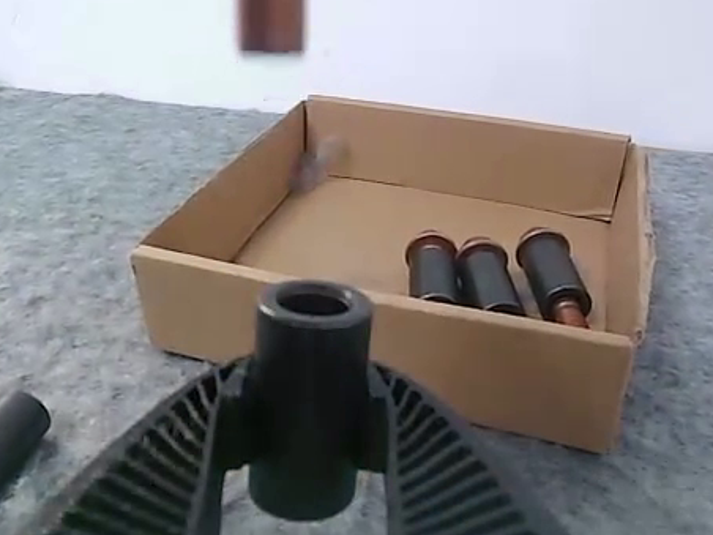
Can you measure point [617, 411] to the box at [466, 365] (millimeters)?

44

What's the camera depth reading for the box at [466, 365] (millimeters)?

215

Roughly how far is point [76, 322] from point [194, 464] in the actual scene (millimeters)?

188

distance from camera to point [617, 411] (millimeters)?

206

